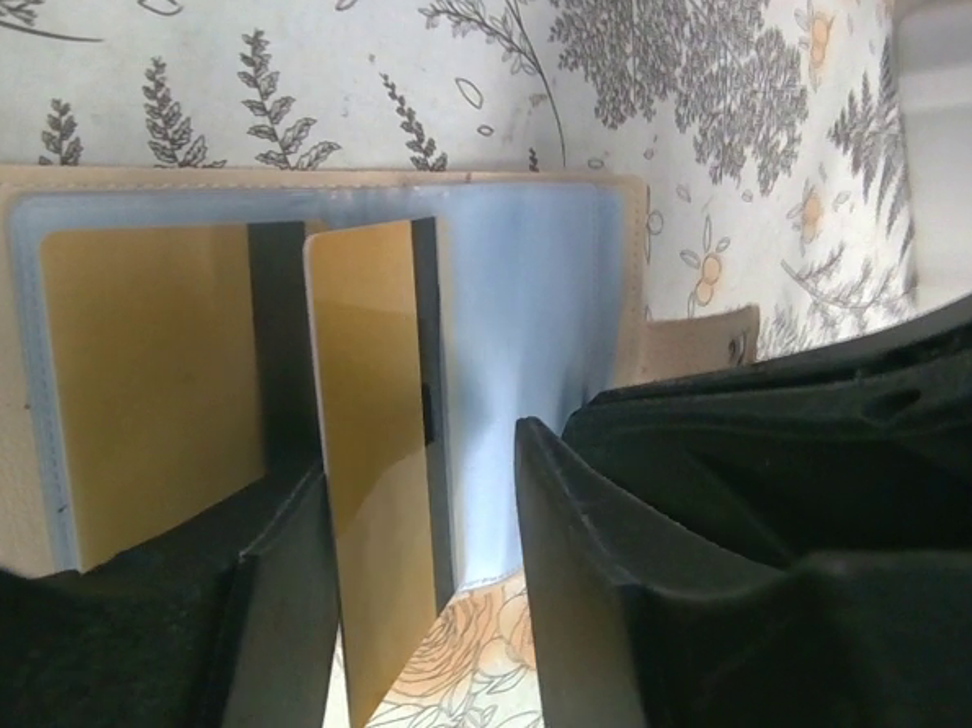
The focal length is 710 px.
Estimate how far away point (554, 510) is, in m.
0.10
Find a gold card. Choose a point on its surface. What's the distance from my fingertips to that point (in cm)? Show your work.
Where the fingertips would meet: pixel (437, 432), depth ≈ 14.9 cm
Gold card: pixel (370, 263), depth ≈ 12.9 cm
Ahead = object depth - fingertip depth = 12.9 - 14.9 = -2.0 cm
Right of the fingertips ≈ -1.2 cm
Down from the fingertips ≈ -3.3 cm
Distance = sqrt(ahead^2 + right^2 + down^2) = sqrt((-2.0)^2 + (-1.2)^2 + (-3.3)^2) = 4.0 cm
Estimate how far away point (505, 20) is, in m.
0.16
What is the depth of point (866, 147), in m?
0.27
